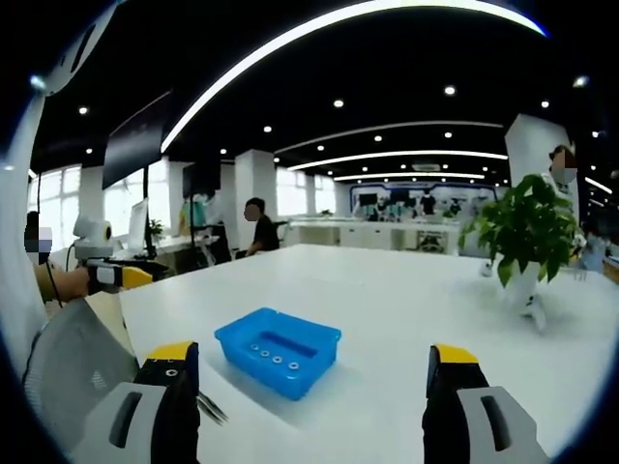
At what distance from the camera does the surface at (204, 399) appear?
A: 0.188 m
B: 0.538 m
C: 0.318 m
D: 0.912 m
A: 0.188 m
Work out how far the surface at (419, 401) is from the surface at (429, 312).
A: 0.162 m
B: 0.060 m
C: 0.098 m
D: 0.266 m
D: 0.266 m
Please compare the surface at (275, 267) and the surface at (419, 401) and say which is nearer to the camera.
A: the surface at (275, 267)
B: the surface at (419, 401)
B: the surface at (419, 401)
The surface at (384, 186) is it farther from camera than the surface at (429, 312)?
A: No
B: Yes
B: Yes
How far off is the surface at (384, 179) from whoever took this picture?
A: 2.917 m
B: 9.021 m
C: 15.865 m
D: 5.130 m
D: 5.130 m
